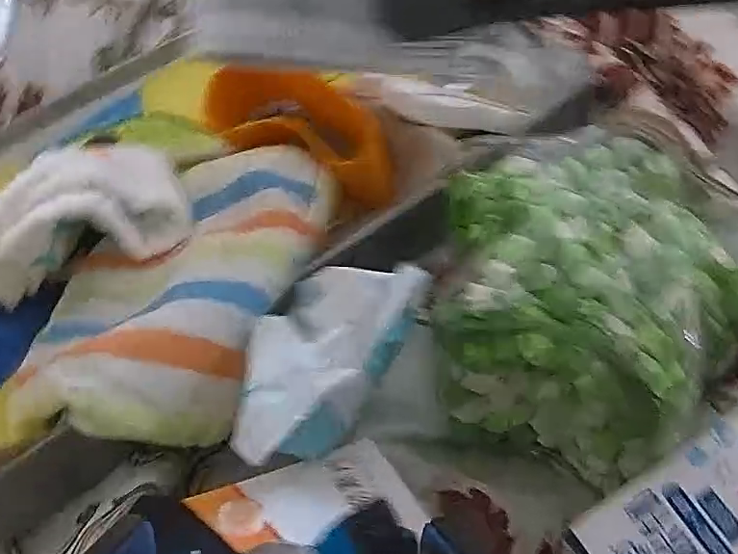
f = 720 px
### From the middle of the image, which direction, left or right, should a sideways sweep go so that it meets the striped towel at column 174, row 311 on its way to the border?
Left.

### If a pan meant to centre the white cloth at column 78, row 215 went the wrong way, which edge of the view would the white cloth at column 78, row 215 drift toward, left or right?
Left.

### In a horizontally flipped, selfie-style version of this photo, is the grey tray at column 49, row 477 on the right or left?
Right.

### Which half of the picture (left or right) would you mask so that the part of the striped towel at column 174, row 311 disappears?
Left.

